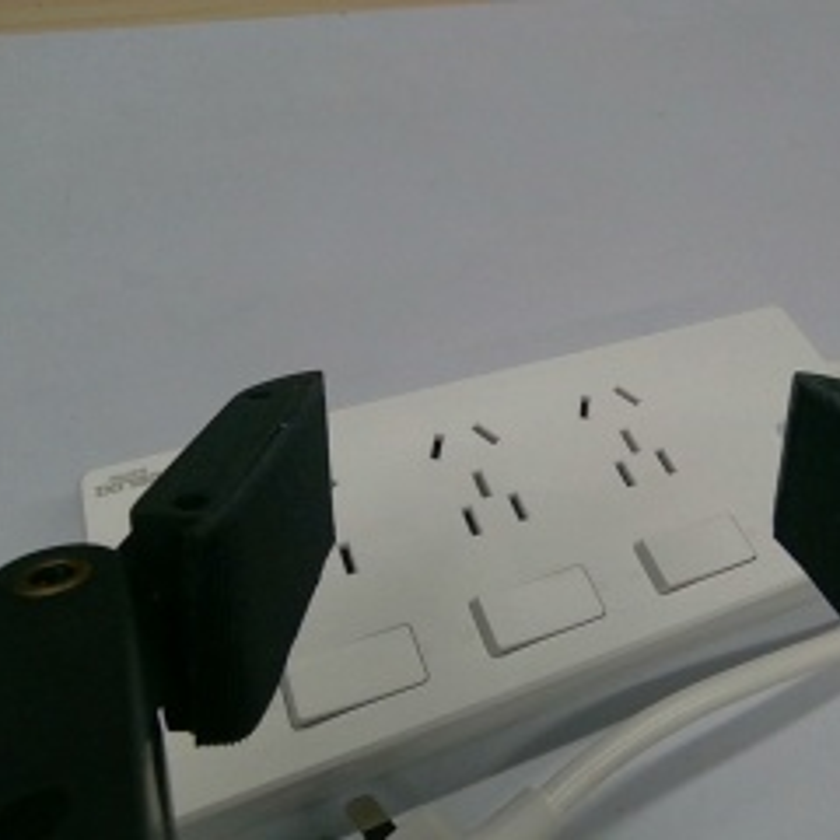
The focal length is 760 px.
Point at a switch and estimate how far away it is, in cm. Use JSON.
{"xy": [523, 614], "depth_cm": 17.4}
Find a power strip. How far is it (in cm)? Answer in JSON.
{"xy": [558, 565], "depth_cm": 18.4}
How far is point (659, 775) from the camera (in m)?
0.18
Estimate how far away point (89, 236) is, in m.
0.26
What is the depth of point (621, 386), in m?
0.22
